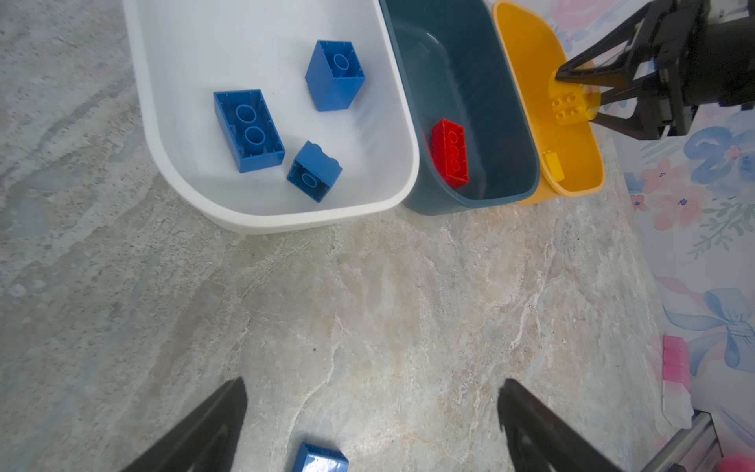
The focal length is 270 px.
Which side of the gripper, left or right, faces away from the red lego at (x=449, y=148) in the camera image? Left
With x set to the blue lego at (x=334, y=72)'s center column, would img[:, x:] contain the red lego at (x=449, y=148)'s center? Yes
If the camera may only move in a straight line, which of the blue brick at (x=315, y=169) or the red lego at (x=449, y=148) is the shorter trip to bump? The blue brick
